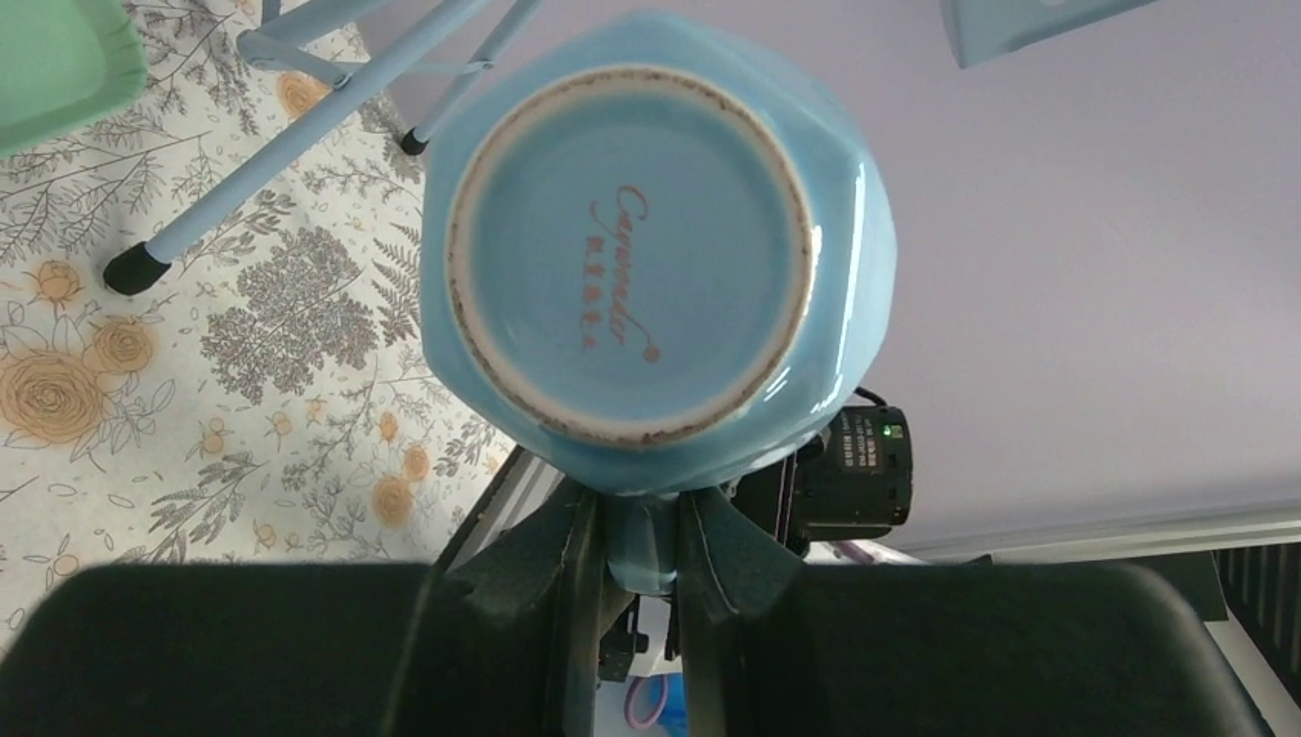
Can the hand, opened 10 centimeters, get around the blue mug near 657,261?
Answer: yes
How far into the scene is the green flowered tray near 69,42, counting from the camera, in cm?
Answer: The depth is 33.8 centimeters.
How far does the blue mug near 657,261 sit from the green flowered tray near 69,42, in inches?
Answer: approx 16.7 inches
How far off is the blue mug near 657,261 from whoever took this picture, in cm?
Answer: Approximately 8.4 centimeters.
